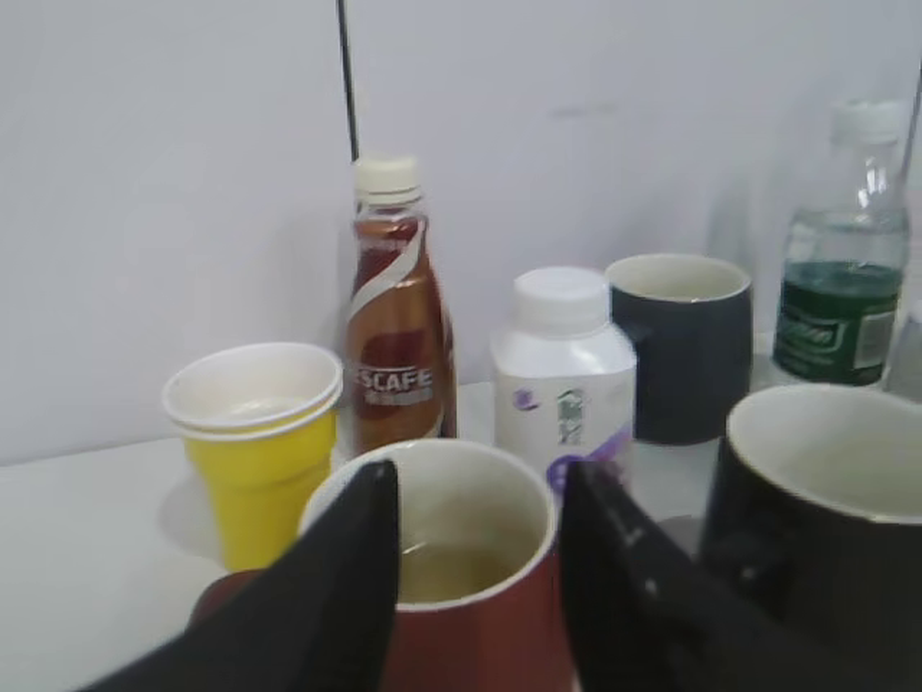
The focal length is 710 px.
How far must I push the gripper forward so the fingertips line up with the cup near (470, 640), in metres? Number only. 0.037
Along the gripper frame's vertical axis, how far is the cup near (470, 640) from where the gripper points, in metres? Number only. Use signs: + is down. 0.066
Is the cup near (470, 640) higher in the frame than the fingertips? no
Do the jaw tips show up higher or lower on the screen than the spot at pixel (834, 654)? higher
